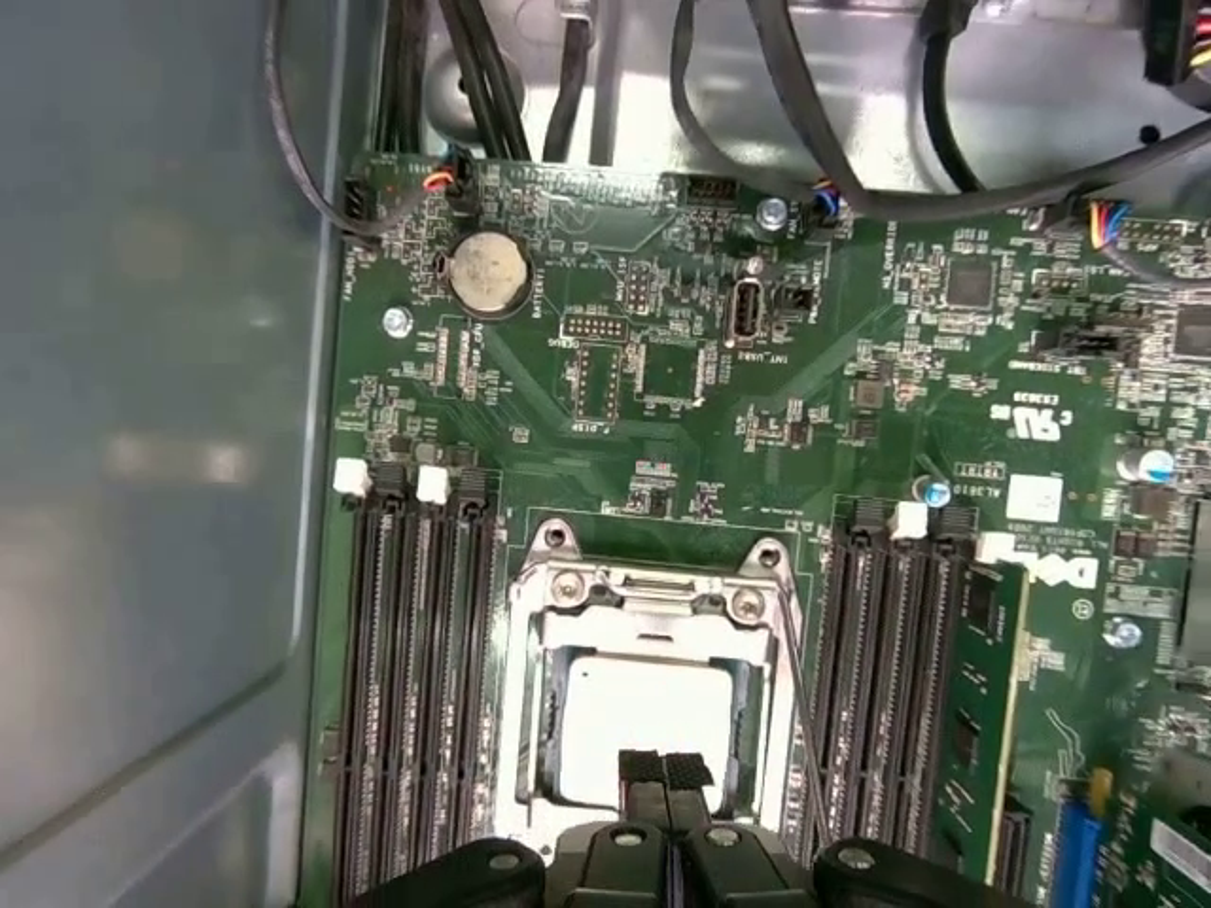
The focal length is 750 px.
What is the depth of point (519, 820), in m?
0.20
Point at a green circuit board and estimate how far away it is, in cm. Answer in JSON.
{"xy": [623, 377], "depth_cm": 19.5}
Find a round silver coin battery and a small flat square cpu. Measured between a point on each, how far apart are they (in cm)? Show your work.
Round silver coin battery: pixel (487, 273), depth ≈ 18.9 cm
Small flat square cpu: pixel (644, 710), depth ≈ 19.0 cm
Difference across the image ≈ 11.7 cm
Depth difference = 19.0 - 18.9 = 0.1 cm
Total distance = √(difference across the image² + depth difference²) = √(11.7² + 0.1²) = 11.7 cm
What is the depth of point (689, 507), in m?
0.20
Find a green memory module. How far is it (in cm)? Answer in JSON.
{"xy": [982, 702], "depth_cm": 17.2}
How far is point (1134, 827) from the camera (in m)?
0.17
